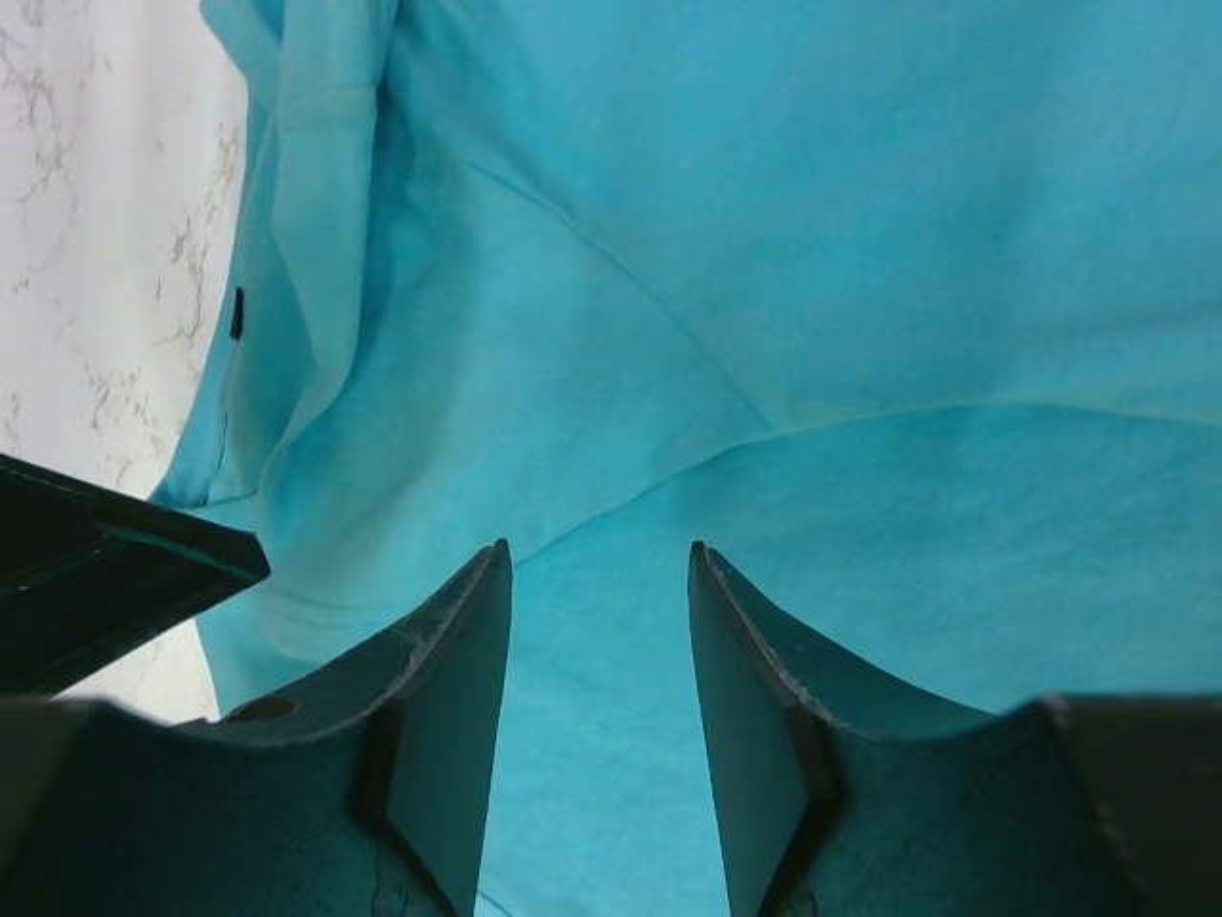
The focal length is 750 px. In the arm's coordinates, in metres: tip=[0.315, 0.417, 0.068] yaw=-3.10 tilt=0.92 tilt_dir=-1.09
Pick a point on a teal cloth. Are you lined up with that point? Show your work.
Teal cloth: pixel (833, 291)
Where the gripper would land if lowered straight down: (693, 530)
Error right in the picture: about 0.036 m
Error up in the picture: about 0.057 m
Picture right, in the arm's axes = (cos(yaw), sin(yaw)) = (cos(-3.10), sin(-3.10)) = (-0.999, -0.042)
Picture up, in the arm's axes = (-sin(yaw), cos(yaw)) = (0.042, -0.999)
Move = error right * picture right + error up * picture up = 0.036 * (-0.999, -0.042) + 0.057 * (0.042, -0.999) = (-0.034, -0.058) m
Target = tip + move = (0.315, 0.417) + (-0.034, -0.058) = (0.281, 0.359) m
Length of the move = sqrt((-0.034)^2 + (-0.058)^2) = 0.067 m
Lined up (within 0.02 m)? 0.067 >= 0.02, so no
